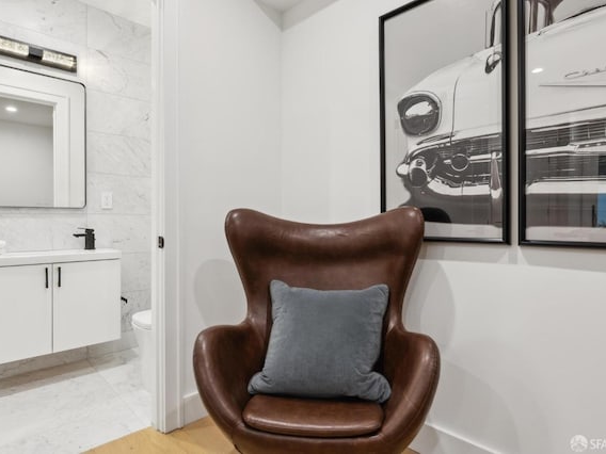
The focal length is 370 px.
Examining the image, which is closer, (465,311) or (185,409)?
(465,311)

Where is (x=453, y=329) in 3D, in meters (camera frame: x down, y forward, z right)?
(0.45, 1.64, 0.66)

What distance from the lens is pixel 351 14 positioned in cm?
202

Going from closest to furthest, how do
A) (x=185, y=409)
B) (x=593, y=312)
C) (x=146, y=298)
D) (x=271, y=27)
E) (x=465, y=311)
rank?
(x=593, y=312) → (x=465, y=311) → (x=185, y=409) → (x=271, y=27) → (x=146, y=298)

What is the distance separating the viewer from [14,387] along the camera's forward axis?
2.33m

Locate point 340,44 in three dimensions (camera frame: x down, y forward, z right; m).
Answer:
(-1.01, 2.07, 0.21)

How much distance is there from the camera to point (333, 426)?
3.84 ft

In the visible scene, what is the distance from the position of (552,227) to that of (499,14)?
855 millimetres

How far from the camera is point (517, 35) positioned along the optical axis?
1.43 meters

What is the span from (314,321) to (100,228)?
212 centimetres

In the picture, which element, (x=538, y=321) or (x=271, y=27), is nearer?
(x=538, y=321)

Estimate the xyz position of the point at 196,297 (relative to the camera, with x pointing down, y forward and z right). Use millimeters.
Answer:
(379, 2001, -568)

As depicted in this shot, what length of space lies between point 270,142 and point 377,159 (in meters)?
0.75

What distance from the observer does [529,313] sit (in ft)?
4.71

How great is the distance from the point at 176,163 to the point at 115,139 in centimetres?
136

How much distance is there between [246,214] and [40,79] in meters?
2.01

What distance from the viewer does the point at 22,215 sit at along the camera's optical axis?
2520 millimetres

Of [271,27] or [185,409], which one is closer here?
[185,409]

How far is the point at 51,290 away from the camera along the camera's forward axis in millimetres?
2344

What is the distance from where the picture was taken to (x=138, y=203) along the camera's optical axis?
9.91ft

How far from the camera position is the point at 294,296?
1.57 m

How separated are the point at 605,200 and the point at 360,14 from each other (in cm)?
145

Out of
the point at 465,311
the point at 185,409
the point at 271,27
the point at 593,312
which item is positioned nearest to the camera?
the point at 593,312
